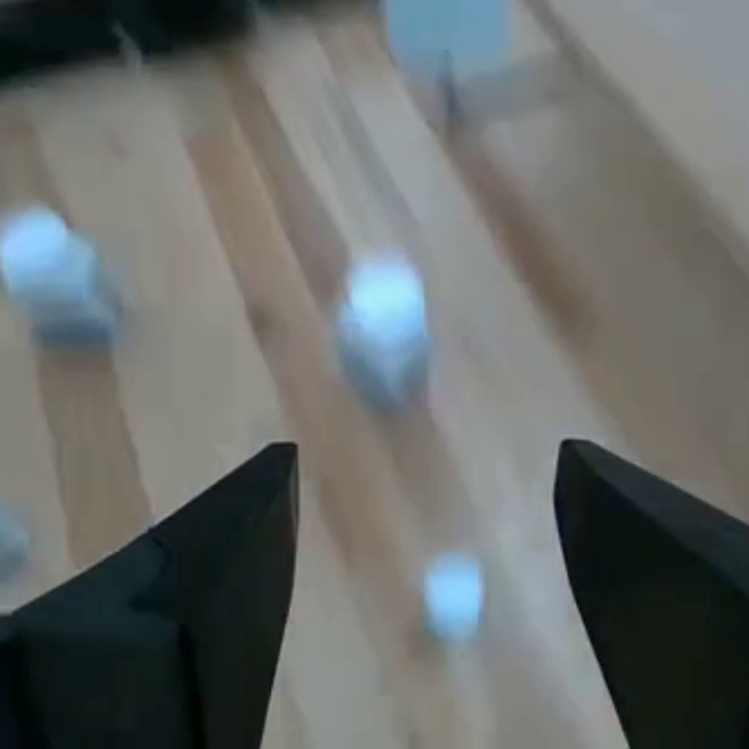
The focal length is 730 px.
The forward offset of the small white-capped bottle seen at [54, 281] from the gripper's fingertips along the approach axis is 30 cm.
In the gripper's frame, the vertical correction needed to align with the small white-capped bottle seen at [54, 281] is 5 cm down.
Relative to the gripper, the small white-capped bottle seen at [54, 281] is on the left.
